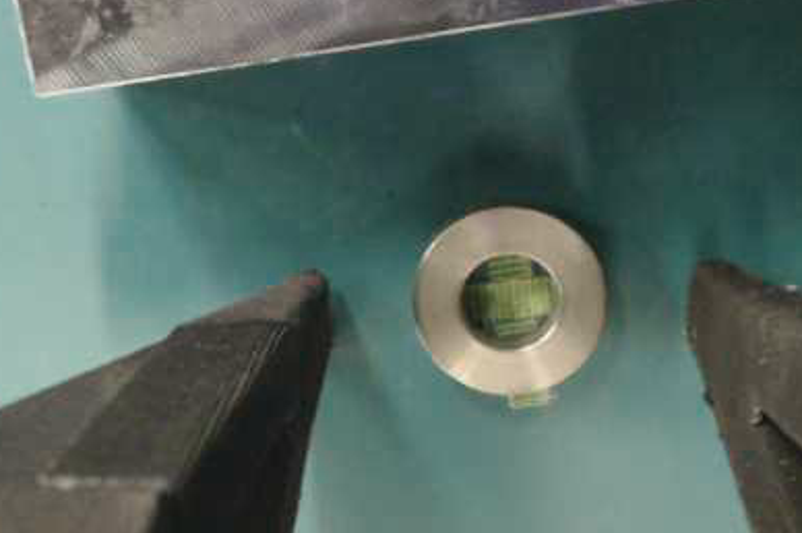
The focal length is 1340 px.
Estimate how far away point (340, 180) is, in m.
0.168
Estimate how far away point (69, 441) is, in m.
0.096
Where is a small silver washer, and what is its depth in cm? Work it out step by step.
Position in the image: (503, 232)
Edges: (414, 302), (604, 302)
Apparent span = 604 − 414 = 190 px
Real span ≈ 2.4 cm
Distance = focal length × real span ÷ apparent span = 1340 × 2.4 ÷ 190 = 16.9 cm
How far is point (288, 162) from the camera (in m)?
0.168
